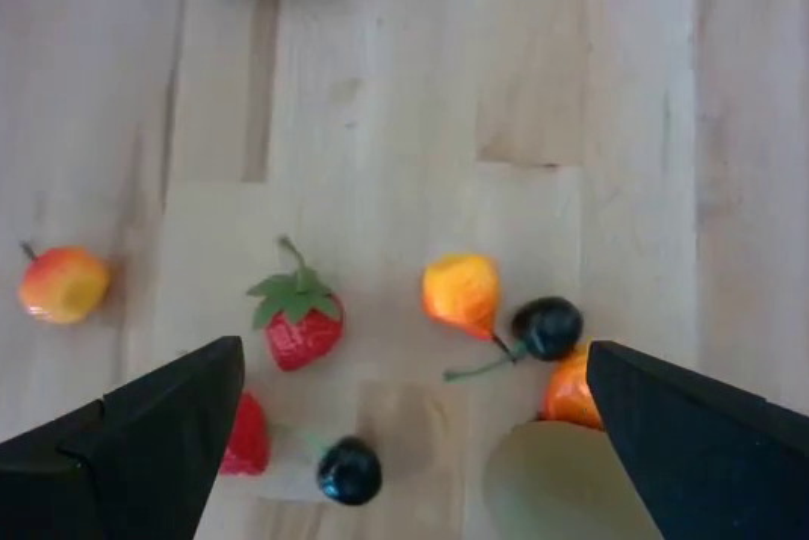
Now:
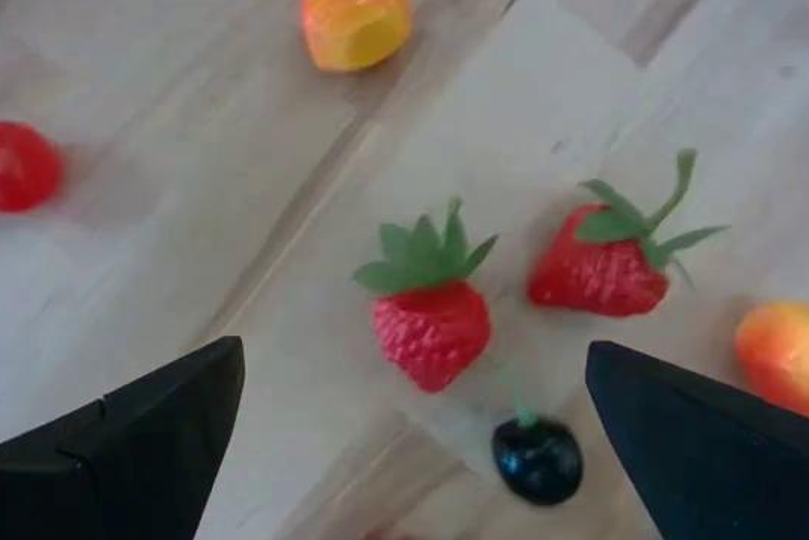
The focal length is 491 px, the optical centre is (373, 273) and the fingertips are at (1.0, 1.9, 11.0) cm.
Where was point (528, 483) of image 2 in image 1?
[349, 494]
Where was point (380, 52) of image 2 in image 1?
[95, 294]
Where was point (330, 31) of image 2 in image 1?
[46, 305]
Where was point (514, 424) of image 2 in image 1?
[319, 459]
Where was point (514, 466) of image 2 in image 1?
[334, 487]
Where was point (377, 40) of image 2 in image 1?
[85, 291]
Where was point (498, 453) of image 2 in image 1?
[320, 484]
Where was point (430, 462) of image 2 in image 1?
[300, 516]
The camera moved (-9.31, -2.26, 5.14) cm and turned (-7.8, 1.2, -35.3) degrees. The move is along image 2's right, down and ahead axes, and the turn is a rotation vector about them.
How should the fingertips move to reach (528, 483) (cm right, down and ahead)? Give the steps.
In image 1: (349, 494)
Lens distortion: small
With the camera's turn undone = (349, 494) rotated by (7.8, -1.2, 35.3) degrees = (242, 368)
Shift in x = 242 - 528 = -286 px
Pixels from centre = 242 - 373 = -131 px
Depth = (focal length * move right - pixels from centre * move ahead) / shift = (491 * (-9.31) - (-131) * 5.14) / (-286) = (-4571.21 - (-673.34)) / (-286) = -3897.87 / (-286) = 13.6 cm
Right of the camera = (x - centre x) * depth / focal length = (528 - 373) * 13.6 / 491 = 4.3 cm
Down from the camera = (y - centre y) * depth / focal length = (483 - 273) * 13.6 / 491 = 5.8 cm
From the fingertips = (right, down, depth) - fingertips = (4.3, 5.8, 13.6) - (1.0, 1.9, 11.0) = (3.3, 3.9, 2.6) cm
Between the fingers? no
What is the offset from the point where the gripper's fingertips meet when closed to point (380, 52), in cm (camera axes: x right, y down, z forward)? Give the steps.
In image 1: (95, 294)
Lens distortion: small
With the camera's turn undone = (95, 294) rotated by (7.8, -1.2, 35.3) degrees = (135, 56)
Shift in x = 135 - 380 = -245 px
Pixels from centre = 135 - 373 = -238 px
Depth = (focal length * move right - pixels from centre * move ahead) / shift = (491 * (-9.31) - (-238) * 5.14) / (-245) = (-4571.21 - (-1223.32)) / (-245) = -3347.89 / (-245) = 13.7 cm
Right of the camera = (x - centre x) * depth / focal length = (380 - 373) * 13.7 / 491 = 0.2 cm
Down from the camera = (y - centre y) * depth / focal length = (52 - 273) * 13.7 / 491 = -6.2 cm
From the fingertips = (right, down, depth) - fingertips = (0.2, -6.2, 13.7) - (1.0, 1.9, 11.0) = (-0.8, -8.1, 2.7) cm
Between the fingers? no
